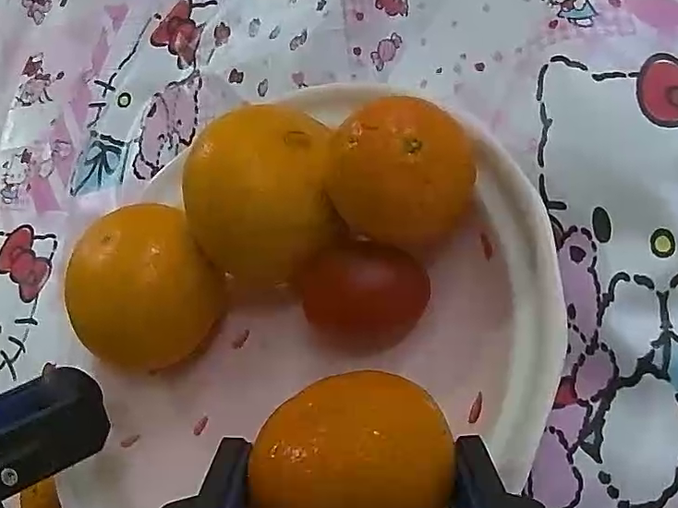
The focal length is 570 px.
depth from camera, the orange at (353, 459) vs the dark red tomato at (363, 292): closer
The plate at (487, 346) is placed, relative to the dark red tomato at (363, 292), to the right in this shot.
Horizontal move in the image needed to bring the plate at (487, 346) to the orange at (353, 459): left.
